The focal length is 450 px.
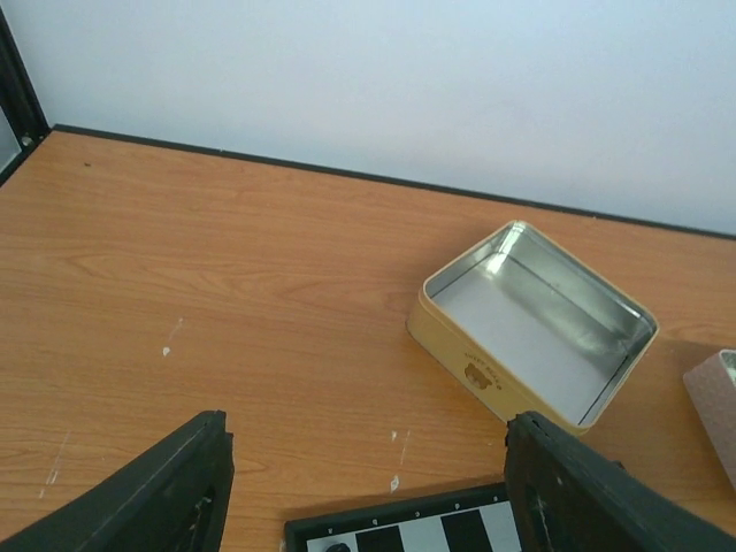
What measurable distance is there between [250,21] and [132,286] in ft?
1.014

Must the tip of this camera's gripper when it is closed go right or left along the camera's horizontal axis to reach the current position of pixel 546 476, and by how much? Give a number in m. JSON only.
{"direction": "right", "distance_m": 0.029}

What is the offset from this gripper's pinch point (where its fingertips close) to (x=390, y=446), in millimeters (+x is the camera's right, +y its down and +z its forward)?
(20, 103, 271)

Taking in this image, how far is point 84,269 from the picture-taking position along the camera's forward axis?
0.424m

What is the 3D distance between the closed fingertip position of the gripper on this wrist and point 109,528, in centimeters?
5.3

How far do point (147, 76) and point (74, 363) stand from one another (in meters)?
0.355

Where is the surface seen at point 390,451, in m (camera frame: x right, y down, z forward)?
(0.021, 0.141, 0.363)

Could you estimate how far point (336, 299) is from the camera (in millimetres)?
456

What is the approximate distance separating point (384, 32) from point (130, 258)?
0.359 m

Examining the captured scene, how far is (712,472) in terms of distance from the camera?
15.88 inches

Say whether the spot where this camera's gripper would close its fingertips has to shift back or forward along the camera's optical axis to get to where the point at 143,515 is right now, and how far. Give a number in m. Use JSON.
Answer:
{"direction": "back", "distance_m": 0.035}

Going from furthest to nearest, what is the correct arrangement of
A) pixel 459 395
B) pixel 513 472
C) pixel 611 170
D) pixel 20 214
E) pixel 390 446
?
pixel 611 170 > pixel 20 214 > pixel 459 395 > pixel 390 446 > pixel 513 472

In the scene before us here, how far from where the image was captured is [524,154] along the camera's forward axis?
604 millimetres

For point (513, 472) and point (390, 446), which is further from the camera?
point (390, 446)

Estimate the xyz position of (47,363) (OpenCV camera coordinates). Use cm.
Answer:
(-25.5, 7.0, 35.8)

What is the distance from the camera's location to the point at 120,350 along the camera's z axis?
1.239 feet

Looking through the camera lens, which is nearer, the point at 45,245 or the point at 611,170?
the point at 45,245

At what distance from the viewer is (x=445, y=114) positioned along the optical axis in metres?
0.562

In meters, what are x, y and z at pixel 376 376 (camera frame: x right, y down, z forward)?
(0.011, 0.089, 0.406)

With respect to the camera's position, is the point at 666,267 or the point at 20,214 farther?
the point at 666,267

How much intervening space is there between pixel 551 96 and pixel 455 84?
11.8 cm

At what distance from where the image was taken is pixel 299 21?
0.484 meters

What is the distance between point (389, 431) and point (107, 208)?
375 mm

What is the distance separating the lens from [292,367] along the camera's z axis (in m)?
0.396

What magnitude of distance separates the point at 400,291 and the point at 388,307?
0.028 meters

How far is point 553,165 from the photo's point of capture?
0.614 m

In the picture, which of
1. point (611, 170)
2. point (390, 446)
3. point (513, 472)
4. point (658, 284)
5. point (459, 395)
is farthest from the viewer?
point (611, 170)
